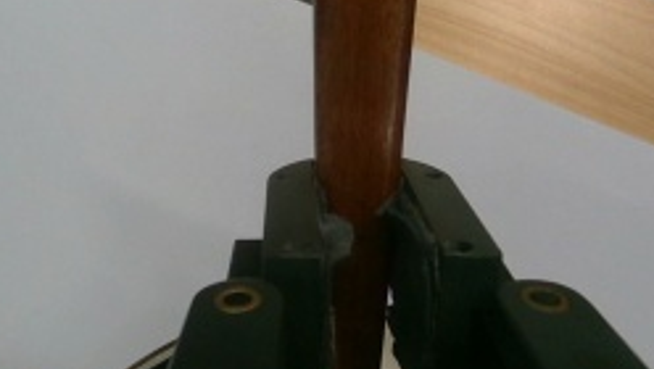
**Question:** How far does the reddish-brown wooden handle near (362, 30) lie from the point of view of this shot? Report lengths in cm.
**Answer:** The reddish-brown wooden handle near (362, 30) sits about 8.2 cm away.

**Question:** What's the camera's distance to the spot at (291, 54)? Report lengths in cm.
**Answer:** Somewhere near 23.4 cm.

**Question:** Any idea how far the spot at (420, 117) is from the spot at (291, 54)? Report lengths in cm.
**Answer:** That's roughly 5.8 cm.

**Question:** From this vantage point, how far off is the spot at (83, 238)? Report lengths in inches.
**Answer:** It's about 7.7 in away.

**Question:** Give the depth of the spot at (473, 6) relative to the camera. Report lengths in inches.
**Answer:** About 10.8 in from the camera.

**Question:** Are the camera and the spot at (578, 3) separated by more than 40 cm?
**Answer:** no

